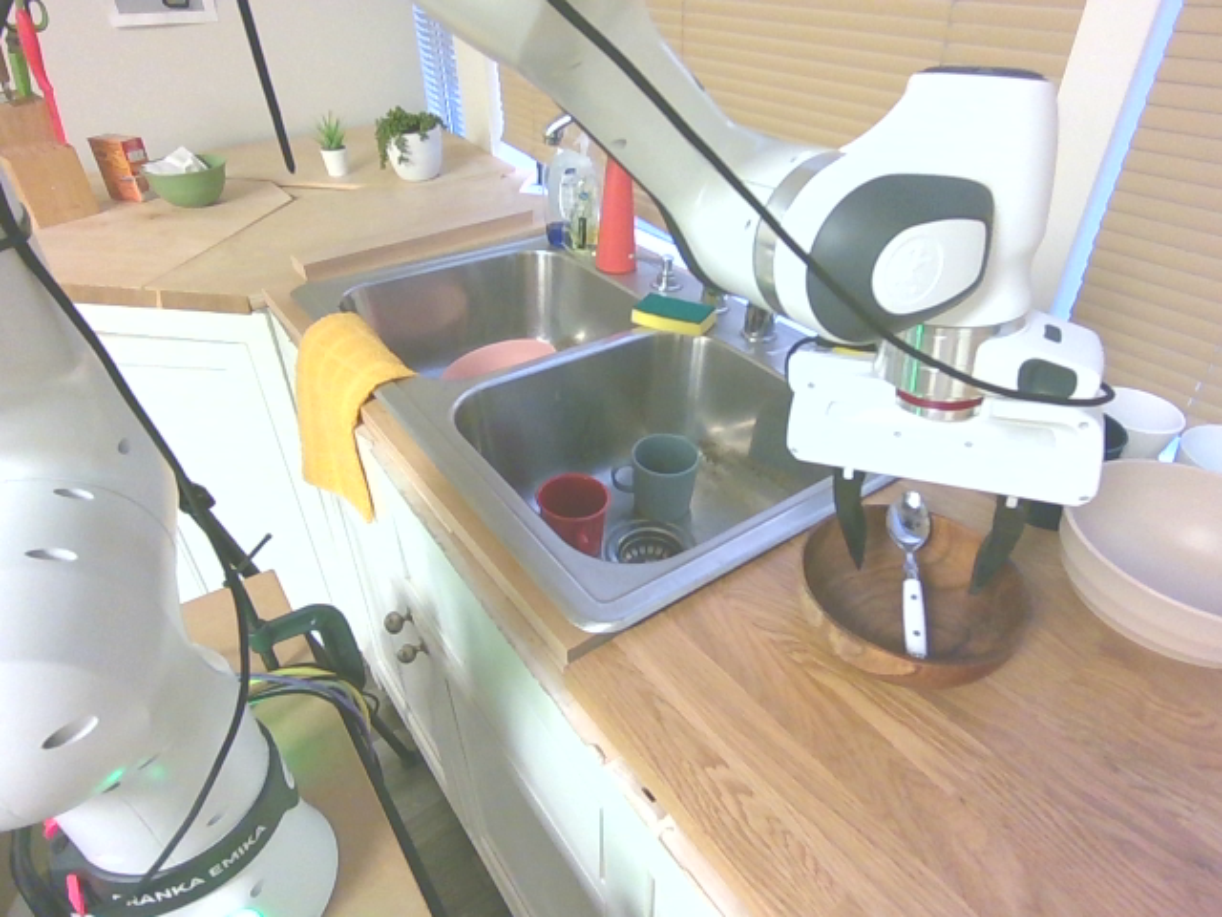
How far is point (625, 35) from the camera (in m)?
0.359
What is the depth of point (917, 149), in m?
0.371
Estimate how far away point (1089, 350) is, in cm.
44.1
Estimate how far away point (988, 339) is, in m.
0.432
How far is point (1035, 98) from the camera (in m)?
0.378
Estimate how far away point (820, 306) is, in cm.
37.9
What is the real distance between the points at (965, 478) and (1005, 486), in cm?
2.4
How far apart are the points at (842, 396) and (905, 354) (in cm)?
6.5
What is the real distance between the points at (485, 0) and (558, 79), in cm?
7.3
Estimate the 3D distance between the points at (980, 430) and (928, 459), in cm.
3.8
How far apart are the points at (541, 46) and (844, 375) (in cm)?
30.4
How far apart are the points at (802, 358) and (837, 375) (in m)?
0.031
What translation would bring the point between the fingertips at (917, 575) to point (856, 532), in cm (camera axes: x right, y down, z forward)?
-4.9, -3.4, -0.6
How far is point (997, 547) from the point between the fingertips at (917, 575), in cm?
7.1
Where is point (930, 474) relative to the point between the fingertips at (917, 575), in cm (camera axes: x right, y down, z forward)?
-1.8, -7.9, -6.6
